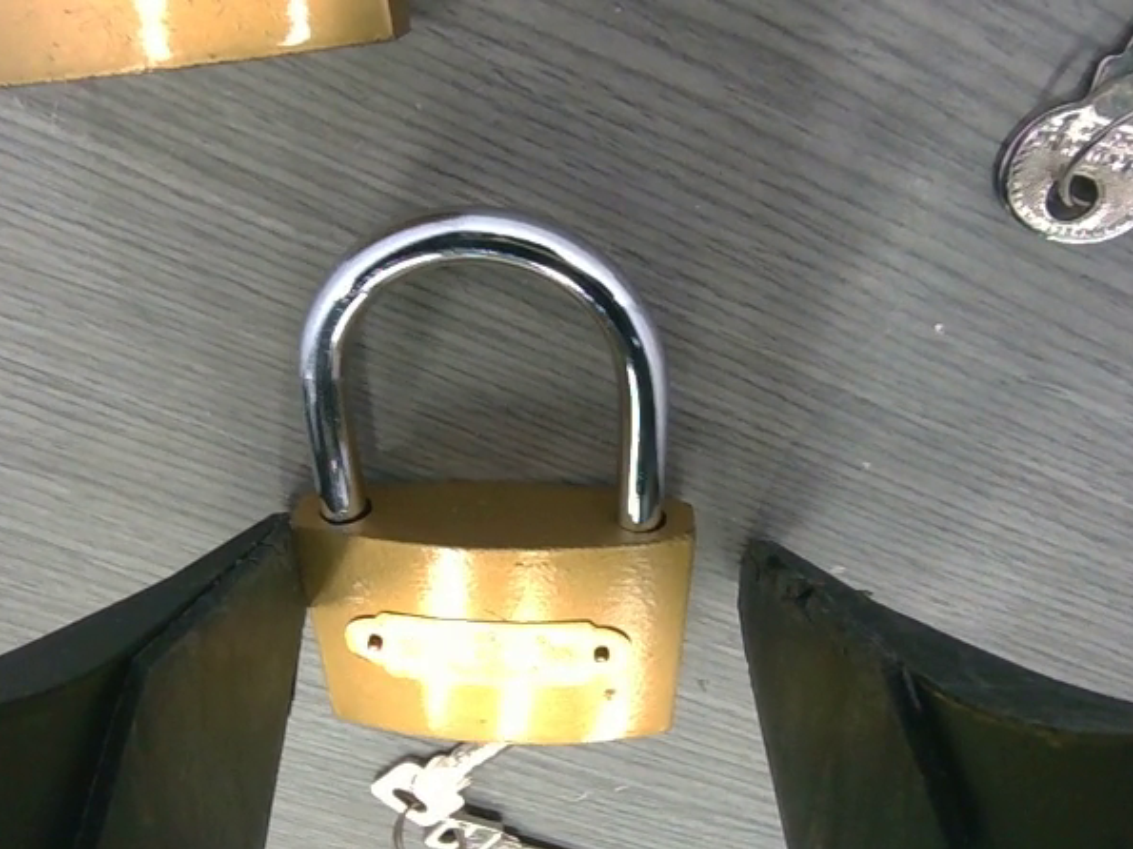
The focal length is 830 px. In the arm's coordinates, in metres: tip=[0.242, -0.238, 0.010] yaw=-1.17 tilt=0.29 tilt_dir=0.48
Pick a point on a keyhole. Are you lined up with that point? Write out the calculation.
Keyhole: at (1086, 189)
Where the gripper would land: (532, 559)
Offset right in the image ≈ 0.075 m
Offset up in the image ≈ 0.068 m
Image right, in the arm's axes = (cos(yaw), sin(yaw)) = (cos(-1.17), sin(-1.17)) = (0.390, -0.921)
Image up, in the arm's axes = (-sin(yaw), cos(yaw)) = (0.921, 0.390)
Move = offset right * image right + offset up * image up = 0.075 * (0.390, -0.921) + 0.068 * (0.921, 0.390) = (0.092, -0.043) m
Target = tip + move = (0.242, -0.238) + (0.092, -0.043) = (0.334, -0.281) m
Distance to move = sqrt(0.092^2 + (-0.043)^2) = 0.102 m
Lined up (within 0.02 m)? 0.102 >= 0.02, so no
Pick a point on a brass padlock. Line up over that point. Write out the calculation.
Brass padlock: at (497, 589)
Where the gripper would land: (532, 559)
Offset right in the image ≈ -0.005 m
Offset up in the image ≈ 0.010 m (measured parallel to the ground, though from here the point appears below the landing spot)
Image right, in the arm's axes = (cos(yaw), sin(yaw)) = (cos(-1.17), sin(-1.17)) = (0.390, -0.921)
Image up, in the arm's axes = (-sin(yaw), cos(yaw)) = (0.921, 0.390)
Move = offset right * image right + offset up * image up = -0.005 * (0.390, -0.921) + 0.010 * (0.921, 0.390) = (0.007, 0.009) m
Target = tip + move = (0.242, -0.238) + (0.007, 0.009) = (0.249, -0.229) m
Distance to move = sqrt(0.007^2 + 0.009^2) = 0.011 m
Lined up already (within 0.02 m)? 0.011 < 0.02, so yes
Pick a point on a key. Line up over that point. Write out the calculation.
Key: at (492, 838)
Where the gripper would land: (532, 559)
Offset right in the image ≈ -0.012 m
Offset up in the image ≈ -0.092 m
Image right, in the arm's axes = (cos(yaw), sin(yaw)) = (cos(-1.17), sin(-1.17)) = (0.390, -0.921)
Image up, in the arm's axes = (-sin(yaw), cos(yaw)) = (0.921, 0.390)
Move = offset right * image right + offset up * image up = -0.012 * (0.390, -0.921) + (-0.092) * (0.921, 0.390) = (-0.089, -0.025) m
Target = tip + move = (0.242, -0.238) + (-0.089, -0.025) = (0.153, -0.263) m
Distance to move = sqrt((-0.089)^2 + (-0.025)^2) = 0.092 m
Lined up already (within 0.02 m)? 0.092 >= 0.02, so no
